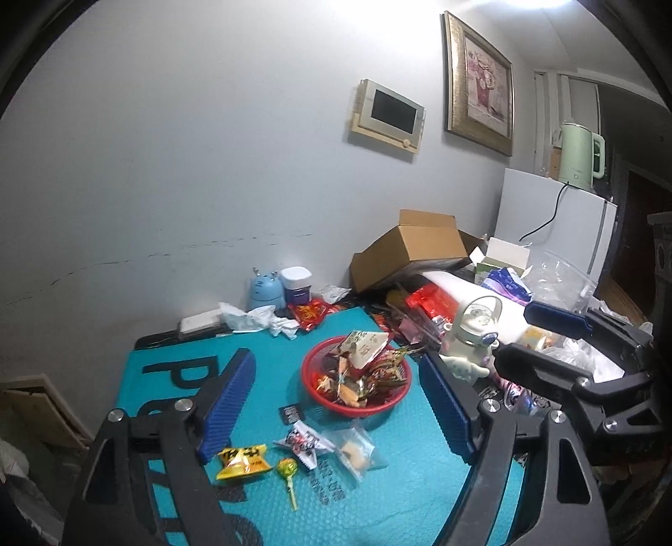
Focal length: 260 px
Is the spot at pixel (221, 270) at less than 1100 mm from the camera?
Yes
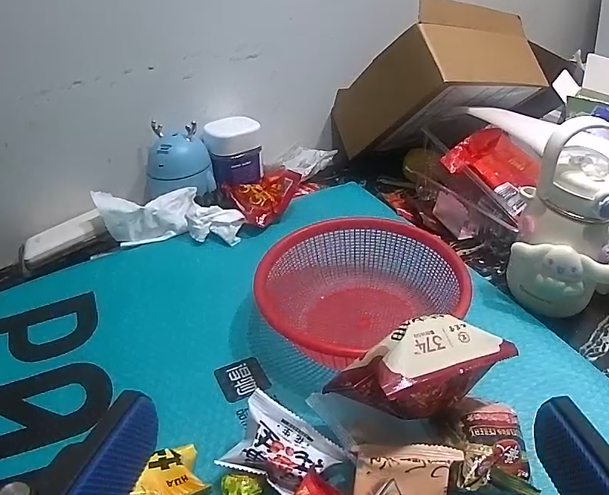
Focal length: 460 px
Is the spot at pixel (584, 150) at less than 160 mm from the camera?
No
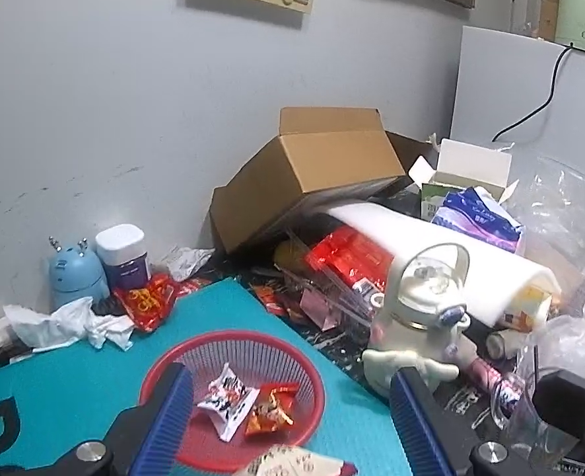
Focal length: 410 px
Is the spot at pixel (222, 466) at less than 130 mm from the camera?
No
